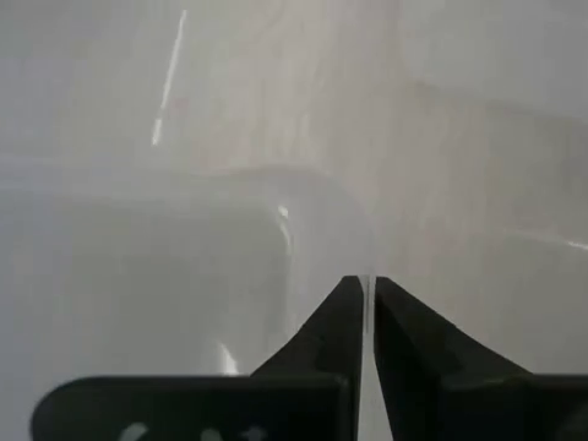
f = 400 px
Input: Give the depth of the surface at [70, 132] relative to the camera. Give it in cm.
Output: 18 cm
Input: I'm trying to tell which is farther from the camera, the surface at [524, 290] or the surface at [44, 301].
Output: The surface at [524, 290]
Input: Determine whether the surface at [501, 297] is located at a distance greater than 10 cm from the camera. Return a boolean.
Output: True
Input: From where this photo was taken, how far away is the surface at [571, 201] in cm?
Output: 23 cm
